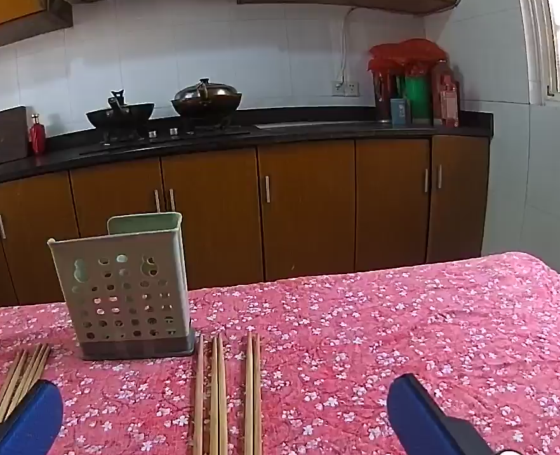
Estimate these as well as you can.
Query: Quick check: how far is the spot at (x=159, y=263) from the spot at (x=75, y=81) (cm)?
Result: 193.7 centimetres
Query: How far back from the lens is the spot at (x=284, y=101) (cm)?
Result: 209.6 centimetres or so.
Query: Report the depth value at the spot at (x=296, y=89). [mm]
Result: Approximately 2089 millimetres.
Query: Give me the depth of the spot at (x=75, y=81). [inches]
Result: Close to 71.5 inches.
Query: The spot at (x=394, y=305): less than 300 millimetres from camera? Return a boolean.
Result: False
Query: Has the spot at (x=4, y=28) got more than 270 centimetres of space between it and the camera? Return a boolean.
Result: False
